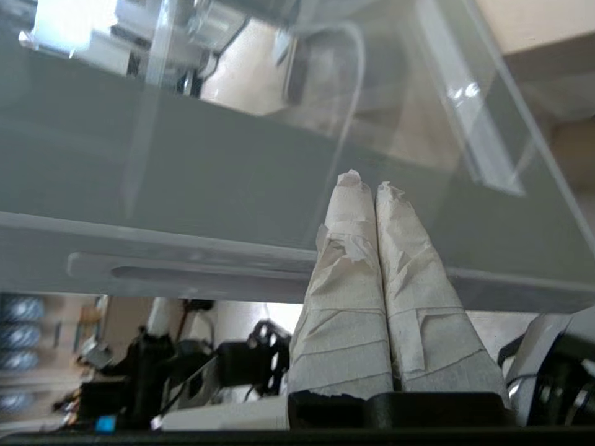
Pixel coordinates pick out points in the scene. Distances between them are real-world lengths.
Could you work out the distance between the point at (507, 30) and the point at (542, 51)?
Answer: It's about 4.7 cm.
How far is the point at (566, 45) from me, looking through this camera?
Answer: I'd say 32.3 cm.
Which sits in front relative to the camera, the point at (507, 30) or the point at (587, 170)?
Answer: The point at (507, 30) is nearer the lens.
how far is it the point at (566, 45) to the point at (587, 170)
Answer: Close to 57.3 cm.
